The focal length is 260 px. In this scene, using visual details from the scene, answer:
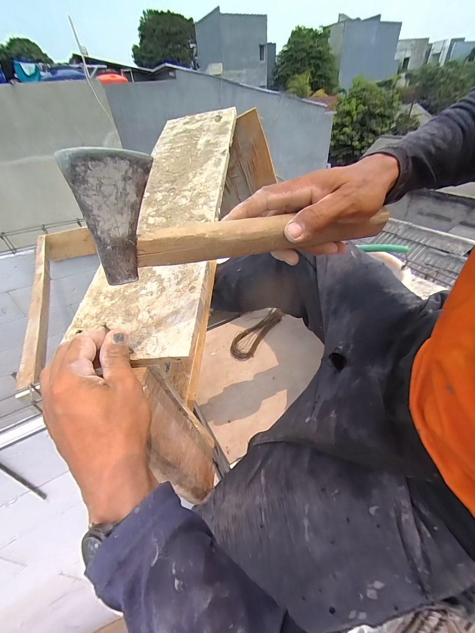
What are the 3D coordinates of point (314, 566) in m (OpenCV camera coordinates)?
(0.082, 0.269, 0.282)

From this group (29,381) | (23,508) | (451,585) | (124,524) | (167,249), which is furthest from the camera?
(23,508)

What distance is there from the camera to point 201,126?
0.588 metres

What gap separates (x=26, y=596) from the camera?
101.9 cm

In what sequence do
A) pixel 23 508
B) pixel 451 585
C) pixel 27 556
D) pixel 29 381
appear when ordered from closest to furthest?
pixel 451 585 < pixel 29 381 < pixel 23 508 < pixel 27 556

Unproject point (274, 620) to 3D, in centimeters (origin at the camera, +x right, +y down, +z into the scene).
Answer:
(2.4, 19.5, 16.8)

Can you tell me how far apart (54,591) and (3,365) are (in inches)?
58.03

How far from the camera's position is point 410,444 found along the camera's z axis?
32.9cm

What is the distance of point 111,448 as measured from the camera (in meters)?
0.196

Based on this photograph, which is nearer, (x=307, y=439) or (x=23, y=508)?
(x=307, y=439)

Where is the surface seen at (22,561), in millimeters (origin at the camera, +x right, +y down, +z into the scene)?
(-734, 837, 895)

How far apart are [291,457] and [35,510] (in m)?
0.911

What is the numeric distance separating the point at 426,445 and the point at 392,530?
0.333 ft

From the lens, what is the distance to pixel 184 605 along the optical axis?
154 mm

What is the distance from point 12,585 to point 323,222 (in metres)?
1.526

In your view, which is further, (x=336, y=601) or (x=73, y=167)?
(x=336, y=601)

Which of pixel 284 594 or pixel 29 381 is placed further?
pixel 29 381

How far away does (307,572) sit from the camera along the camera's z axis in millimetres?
281

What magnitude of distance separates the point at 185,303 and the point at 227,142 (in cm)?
39.6

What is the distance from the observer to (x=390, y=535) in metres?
0.288

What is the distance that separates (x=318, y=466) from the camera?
33.7 cm

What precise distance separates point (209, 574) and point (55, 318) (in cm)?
209.7

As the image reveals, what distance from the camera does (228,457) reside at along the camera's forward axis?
0.491 metres
